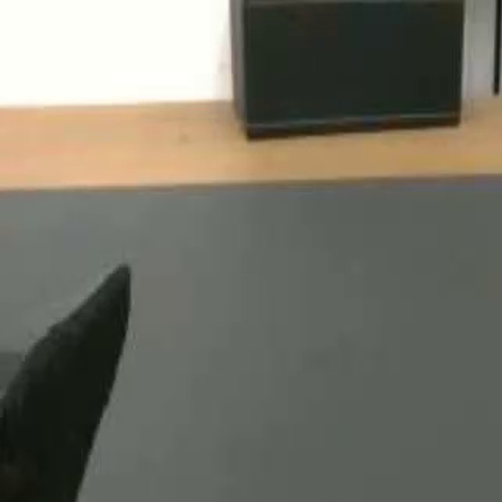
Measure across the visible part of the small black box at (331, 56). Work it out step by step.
Physical size: about 20.5 cm
Endpoints: (234, 58), (462, 55)
Apparent size = sqrt((462 - 234)^2 + (58 - 55)^2) = 228 px
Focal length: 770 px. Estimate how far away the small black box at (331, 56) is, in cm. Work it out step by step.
Distance = focal length * physical size / apparent size = 770 * 20.5 / 228 = 69.2 cm
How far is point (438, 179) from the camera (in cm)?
57.6
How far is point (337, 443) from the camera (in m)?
0.311
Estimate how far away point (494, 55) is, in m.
2.890
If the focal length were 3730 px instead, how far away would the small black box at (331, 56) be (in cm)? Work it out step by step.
Distance = focal length * physical size / apparent size = 3730 * 20.5 / 228 = 335.4 cm
